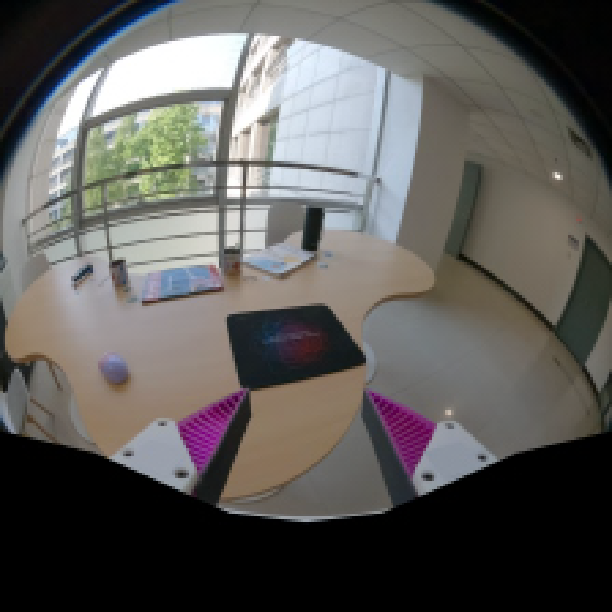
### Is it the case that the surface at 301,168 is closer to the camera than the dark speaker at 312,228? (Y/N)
N

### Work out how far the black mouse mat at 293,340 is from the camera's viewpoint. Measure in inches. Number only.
22.6

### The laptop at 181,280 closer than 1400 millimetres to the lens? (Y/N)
Y

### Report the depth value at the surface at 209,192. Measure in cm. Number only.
179.5

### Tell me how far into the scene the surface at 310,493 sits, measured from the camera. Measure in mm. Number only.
854

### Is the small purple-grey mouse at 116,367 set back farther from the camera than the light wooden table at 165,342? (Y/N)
N

